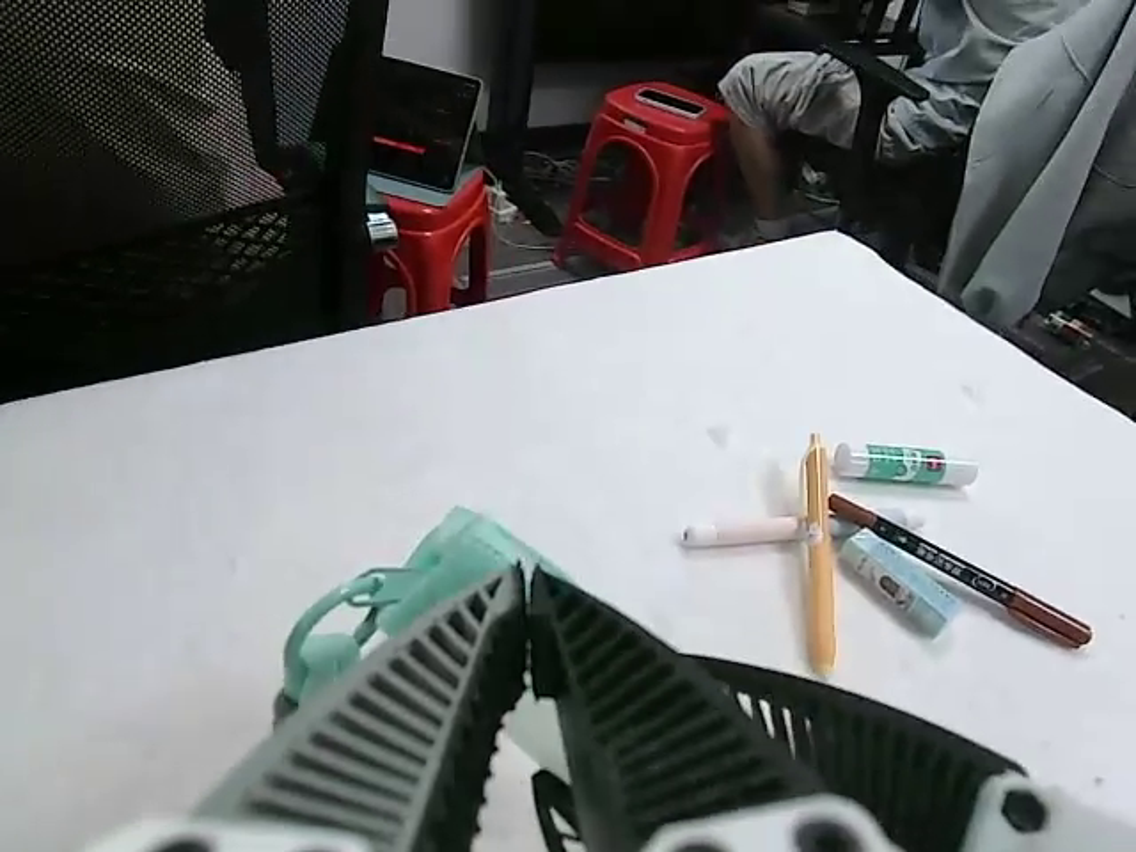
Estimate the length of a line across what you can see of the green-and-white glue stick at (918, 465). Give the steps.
Actual size ≈ 7.3 cm
Edge pixels: (833, 458), (978, 471)
Size in the image = sqrt((978 - 833)^2 + (471 - 458)^2) = 146 px
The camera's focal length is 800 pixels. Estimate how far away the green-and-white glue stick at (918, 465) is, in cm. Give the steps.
Depth = focal length * actual size / size in the image = 800 * 7.3 / 146 = 40.0 cm
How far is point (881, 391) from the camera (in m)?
0.465
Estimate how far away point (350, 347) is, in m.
0.447
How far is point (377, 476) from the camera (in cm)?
38.0
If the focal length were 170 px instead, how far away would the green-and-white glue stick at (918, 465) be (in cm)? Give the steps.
Depth = focal length * actual size / size in the image = 170 * 7.3 / 146 = 8.5 cm
